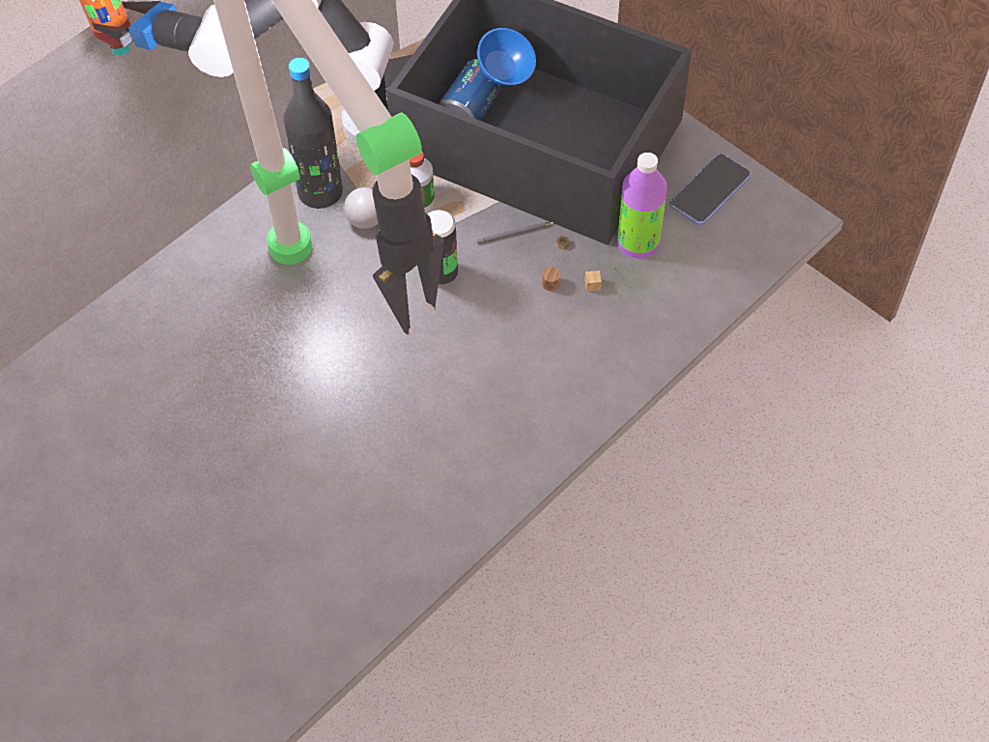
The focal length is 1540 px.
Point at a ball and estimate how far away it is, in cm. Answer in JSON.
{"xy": [360, 209], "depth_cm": 248.3}
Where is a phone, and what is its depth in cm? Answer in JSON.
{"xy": [710, 189], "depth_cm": 256.1}
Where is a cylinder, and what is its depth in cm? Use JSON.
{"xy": [551, 278], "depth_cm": 244.8}
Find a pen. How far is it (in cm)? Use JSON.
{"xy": [513, 232], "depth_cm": 252.0}
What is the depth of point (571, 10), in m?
2.557
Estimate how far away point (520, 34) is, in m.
2.609
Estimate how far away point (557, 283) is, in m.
2.457
